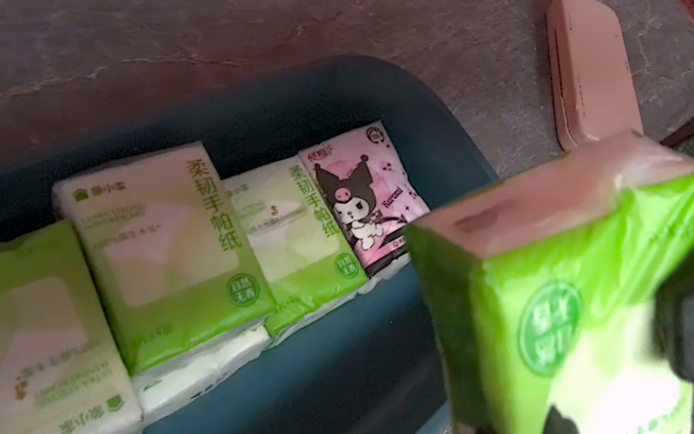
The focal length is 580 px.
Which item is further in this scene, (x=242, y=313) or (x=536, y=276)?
(x=242, y=313)

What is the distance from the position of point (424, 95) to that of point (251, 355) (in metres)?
0.147

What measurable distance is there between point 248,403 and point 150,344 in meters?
0.071

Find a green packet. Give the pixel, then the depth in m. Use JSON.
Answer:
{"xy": [561, 289], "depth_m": 0.081}

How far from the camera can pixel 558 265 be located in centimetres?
8.0

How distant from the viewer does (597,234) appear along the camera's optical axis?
0.081 meters

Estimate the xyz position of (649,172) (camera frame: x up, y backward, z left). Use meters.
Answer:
(0.006, -0.088, -0.050)

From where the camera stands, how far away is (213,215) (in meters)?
0.263

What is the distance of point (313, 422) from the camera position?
11.69 inches

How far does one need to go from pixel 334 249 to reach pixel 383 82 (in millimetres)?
91

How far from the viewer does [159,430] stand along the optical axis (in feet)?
0.924

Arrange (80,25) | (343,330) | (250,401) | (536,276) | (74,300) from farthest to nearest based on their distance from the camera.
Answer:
1. (80,25)
2. (343,330)
3. (250,401)
4. (74,300)
5. (536,276)

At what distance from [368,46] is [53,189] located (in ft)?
0.720

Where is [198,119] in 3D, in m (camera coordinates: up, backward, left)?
(0.042, -0.280, 0.060)

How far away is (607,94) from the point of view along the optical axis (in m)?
0.431

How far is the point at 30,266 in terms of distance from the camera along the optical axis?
23.5cm

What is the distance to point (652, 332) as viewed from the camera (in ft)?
0.307

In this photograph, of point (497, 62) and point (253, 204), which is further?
point (497, 62)
